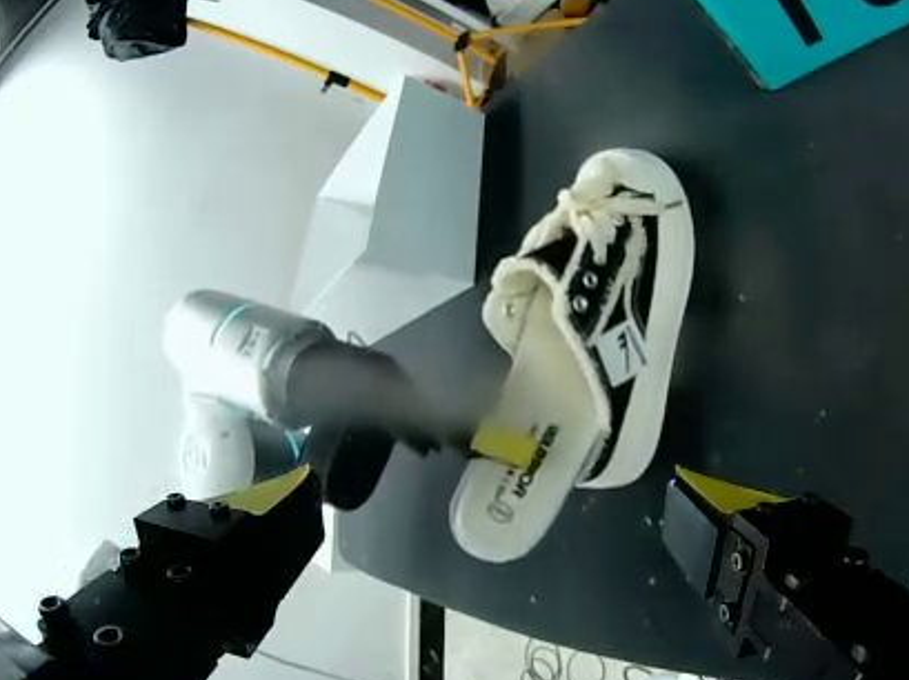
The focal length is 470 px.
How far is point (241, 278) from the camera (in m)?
1.537
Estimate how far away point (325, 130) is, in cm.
182.9
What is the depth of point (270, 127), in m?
1.685
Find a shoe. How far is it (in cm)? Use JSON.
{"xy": [585, 307], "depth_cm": 27.5}
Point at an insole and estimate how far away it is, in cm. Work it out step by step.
Pixel: (505, 507)
Edges: (488, 414), (589, 454)
Apparent size = √((589 − 488)² + (454 − 414)²) = 109 px
Real size ≈ 6.8 cm
Depth = focal length × real size ÷ apparent size = 470 × 6.8 ÷ 109 = 29.3 cm
